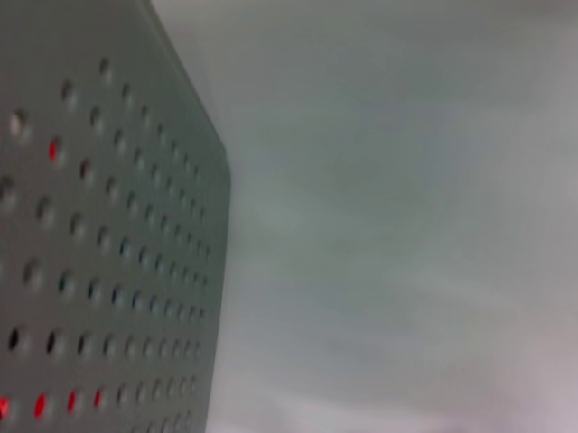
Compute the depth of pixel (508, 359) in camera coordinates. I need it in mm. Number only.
193

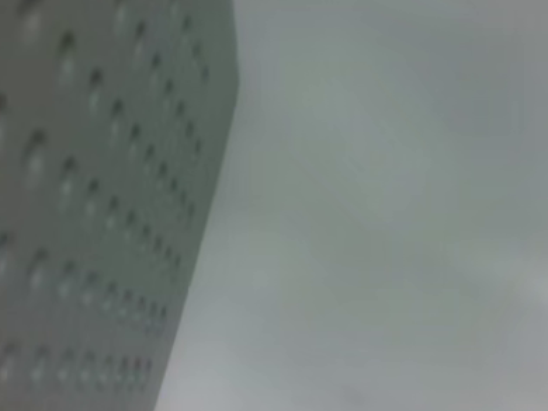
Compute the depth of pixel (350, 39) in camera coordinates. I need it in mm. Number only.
206

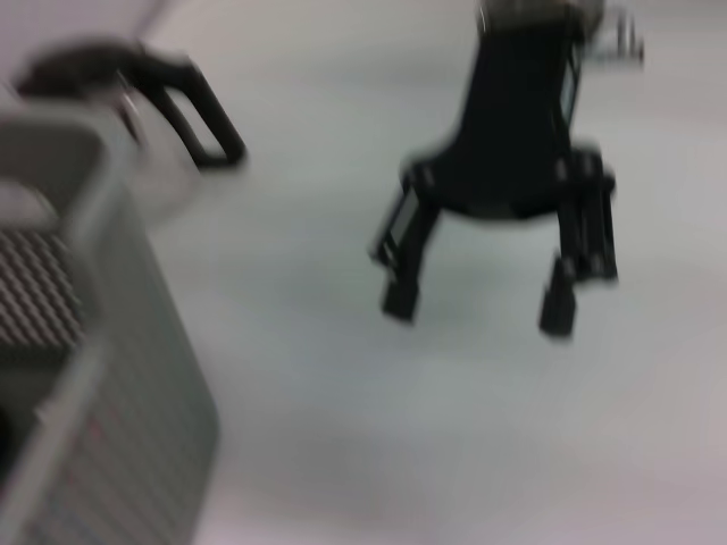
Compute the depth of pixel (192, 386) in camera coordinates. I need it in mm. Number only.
327

